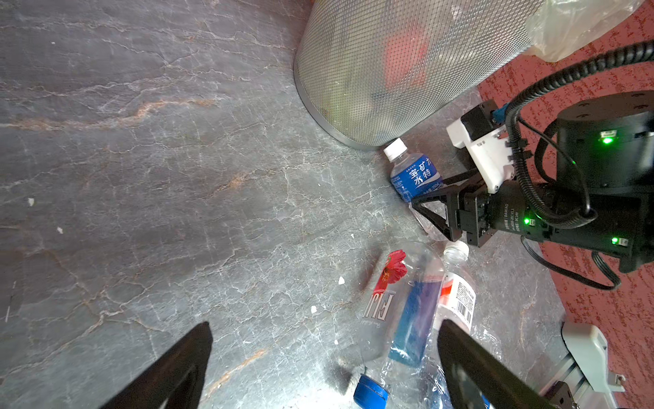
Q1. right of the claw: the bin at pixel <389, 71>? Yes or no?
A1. Yes.

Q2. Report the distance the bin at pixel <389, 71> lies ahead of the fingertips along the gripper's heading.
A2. 0.225 meters.

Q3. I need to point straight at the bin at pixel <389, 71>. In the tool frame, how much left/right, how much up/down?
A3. 0.075 meters to the right; 0.096 meters up.

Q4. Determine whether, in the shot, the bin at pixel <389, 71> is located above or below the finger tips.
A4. Above.

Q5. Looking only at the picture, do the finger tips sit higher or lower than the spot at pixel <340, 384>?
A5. Higher.

